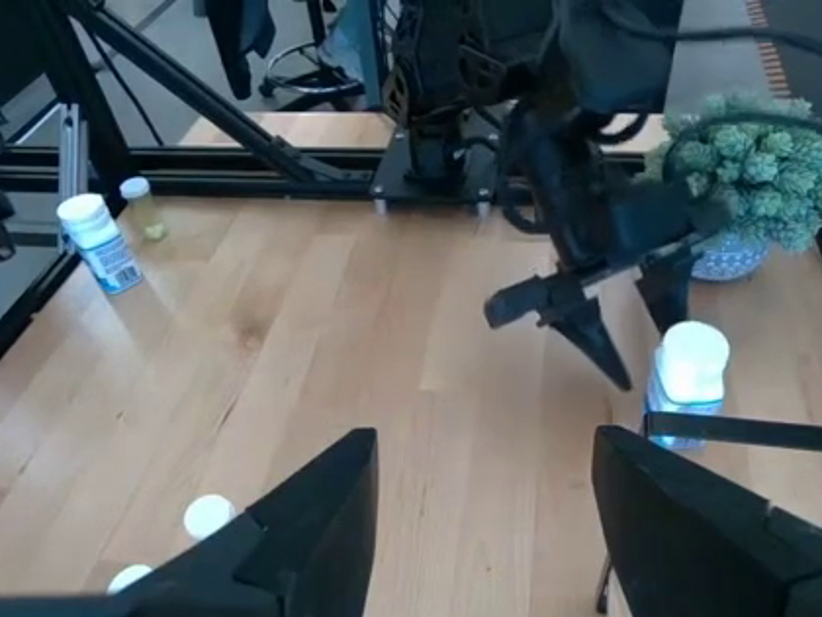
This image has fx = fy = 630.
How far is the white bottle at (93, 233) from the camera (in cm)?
54.1
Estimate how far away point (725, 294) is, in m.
0.537
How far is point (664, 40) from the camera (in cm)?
35.3
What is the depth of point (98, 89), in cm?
62.0
